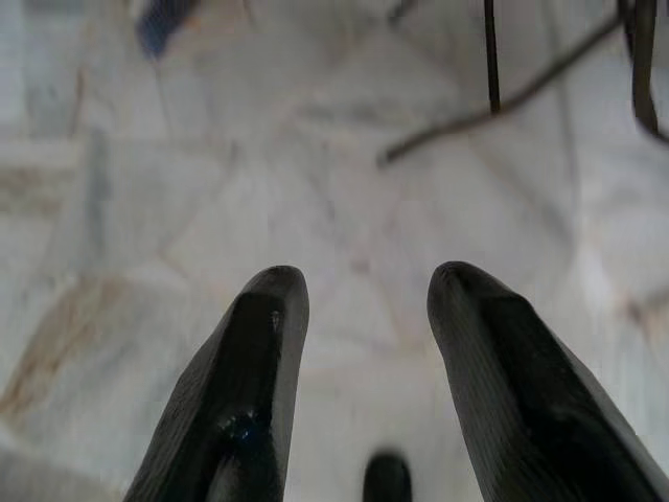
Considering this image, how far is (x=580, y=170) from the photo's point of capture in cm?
84.6

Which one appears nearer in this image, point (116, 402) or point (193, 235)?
point (116, 402)

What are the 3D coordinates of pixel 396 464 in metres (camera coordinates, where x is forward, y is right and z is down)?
(0.640, 0.087, 0.324)

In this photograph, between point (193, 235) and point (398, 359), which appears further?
point (193, 235)

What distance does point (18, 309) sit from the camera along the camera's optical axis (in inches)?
32.63

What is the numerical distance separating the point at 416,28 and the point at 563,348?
1.077 m

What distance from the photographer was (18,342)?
0.804 meters

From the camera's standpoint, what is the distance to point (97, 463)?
69.8 cm

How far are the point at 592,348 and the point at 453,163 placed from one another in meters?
0.417

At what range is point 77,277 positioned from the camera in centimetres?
84.2

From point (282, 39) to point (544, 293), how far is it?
31.56 inches

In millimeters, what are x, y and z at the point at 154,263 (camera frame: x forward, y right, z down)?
(839, -364, 28)

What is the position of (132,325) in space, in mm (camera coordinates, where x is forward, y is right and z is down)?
(800, -388, 144)

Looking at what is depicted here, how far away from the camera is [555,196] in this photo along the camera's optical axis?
831 millimetres

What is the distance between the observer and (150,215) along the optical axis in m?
0.873

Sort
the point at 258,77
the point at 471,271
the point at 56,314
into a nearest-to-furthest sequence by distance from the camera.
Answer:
1. the point at 471,271
2. the point at 56,314
3. the point at 258,77

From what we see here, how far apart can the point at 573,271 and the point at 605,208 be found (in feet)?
0.503

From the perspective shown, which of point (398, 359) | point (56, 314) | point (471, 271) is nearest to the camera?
point (471, 271)

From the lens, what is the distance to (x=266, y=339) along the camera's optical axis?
6.5 centimetres

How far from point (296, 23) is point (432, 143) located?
0.464 metres

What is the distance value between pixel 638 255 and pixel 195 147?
89.6cm

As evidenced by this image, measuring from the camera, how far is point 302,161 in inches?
34.80

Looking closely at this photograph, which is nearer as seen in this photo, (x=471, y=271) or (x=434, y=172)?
(x=471, y=271)
